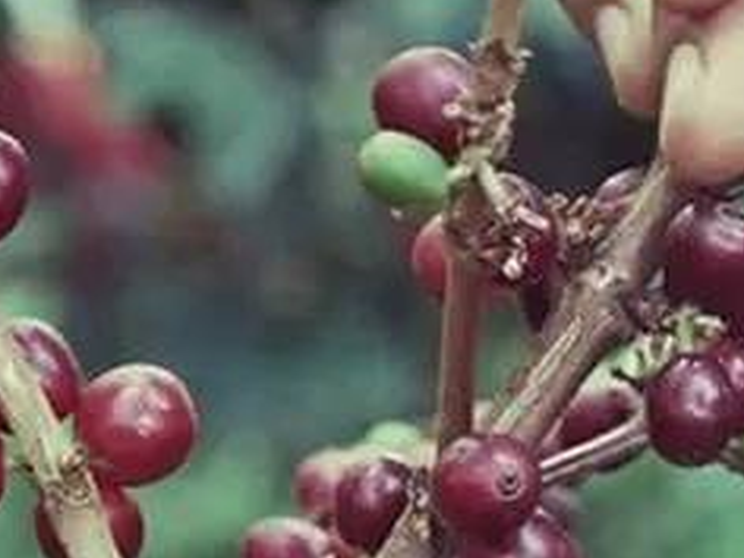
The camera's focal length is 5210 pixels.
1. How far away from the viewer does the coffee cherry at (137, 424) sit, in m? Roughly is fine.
That's 0.60 m.
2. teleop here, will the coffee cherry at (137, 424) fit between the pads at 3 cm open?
yes
